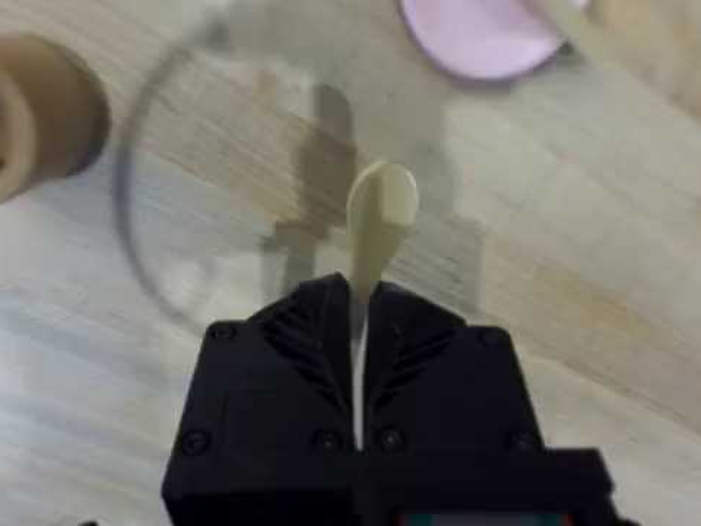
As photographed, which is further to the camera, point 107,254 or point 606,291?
point 606,291

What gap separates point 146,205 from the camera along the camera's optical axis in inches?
9.73

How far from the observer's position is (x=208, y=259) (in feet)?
0.851

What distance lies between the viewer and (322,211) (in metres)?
0.255

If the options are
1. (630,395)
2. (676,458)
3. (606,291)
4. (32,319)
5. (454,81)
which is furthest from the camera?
(676,458)

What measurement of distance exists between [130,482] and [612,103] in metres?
0.322

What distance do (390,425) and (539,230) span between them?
175 mm

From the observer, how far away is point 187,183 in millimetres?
245

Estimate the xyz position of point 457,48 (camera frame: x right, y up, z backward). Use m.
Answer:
(0.045, 0.090, -0.223)

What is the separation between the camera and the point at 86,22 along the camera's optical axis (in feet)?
0.708

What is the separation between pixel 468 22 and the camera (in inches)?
8.73

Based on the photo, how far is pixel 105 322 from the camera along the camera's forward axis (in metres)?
0.268

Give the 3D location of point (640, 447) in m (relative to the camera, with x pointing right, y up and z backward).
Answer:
(0.177, -0.113, -0.326)

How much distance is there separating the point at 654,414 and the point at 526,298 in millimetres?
119

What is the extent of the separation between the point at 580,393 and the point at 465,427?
0.704 feet

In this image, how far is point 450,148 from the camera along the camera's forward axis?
24.9 centimetres

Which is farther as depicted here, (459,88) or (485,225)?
(485,225)

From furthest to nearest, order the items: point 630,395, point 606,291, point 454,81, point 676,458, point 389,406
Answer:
1. point 676,458
2. point 630,395
3. point 606,291
4. point 454,81
5. point 389,406

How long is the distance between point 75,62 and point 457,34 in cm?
16.0

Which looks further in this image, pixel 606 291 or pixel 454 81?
pixel 606 291

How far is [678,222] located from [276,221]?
0.204 meters

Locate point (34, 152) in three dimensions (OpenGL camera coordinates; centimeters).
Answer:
(-10.7, 3.7, -18.0)

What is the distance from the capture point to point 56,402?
0.925ft
